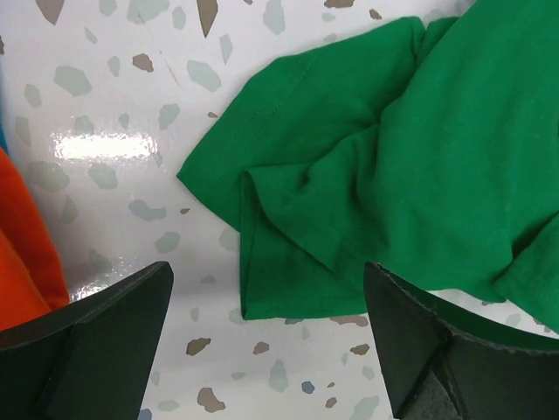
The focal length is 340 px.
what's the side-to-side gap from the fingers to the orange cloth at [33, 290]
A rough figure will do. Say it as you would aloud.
left by nine centimetres
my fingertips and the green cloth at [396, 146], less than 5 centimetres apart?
no
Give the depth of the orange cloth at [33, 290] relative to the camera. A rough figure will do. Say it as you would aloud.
fourteen centimetres
